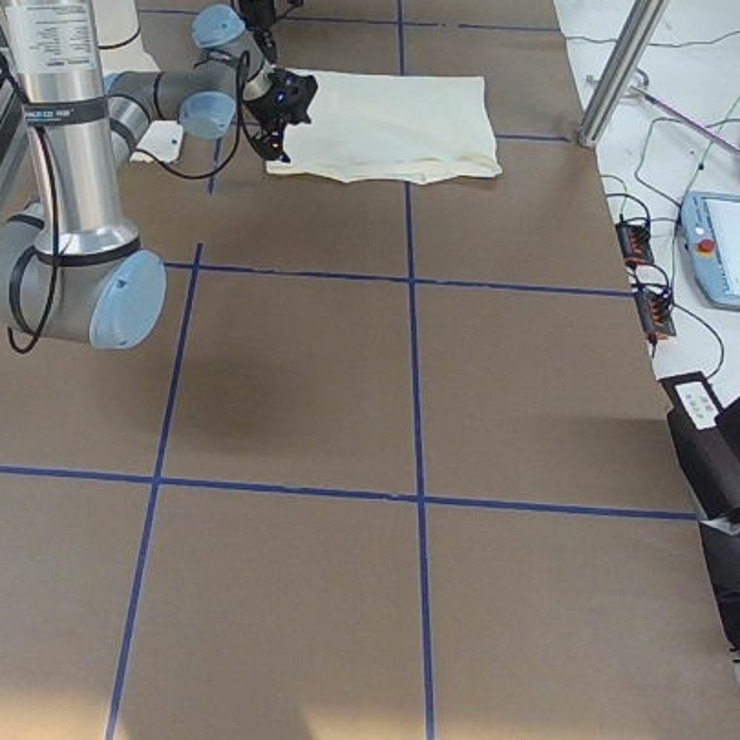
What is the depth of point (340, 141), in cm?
144.6
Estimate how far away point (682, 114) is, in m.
1.651
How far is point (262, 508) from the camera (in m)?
0.999
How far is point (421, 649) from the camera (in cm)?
89.1
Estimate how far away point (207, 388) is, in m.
1.113
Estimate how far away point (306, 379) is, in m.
1.118
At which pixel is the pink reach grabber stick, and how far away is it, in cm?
(640, 90), 168.0 cm
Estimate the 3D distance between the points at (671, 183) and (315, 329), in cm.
93.9
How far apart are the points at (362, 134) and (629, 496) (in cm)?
85.8
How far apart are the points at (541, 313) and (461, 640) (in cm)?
56.5
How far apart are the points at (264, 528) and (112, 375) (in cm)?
35.7
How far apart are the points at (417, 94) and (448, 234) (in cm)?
39.7
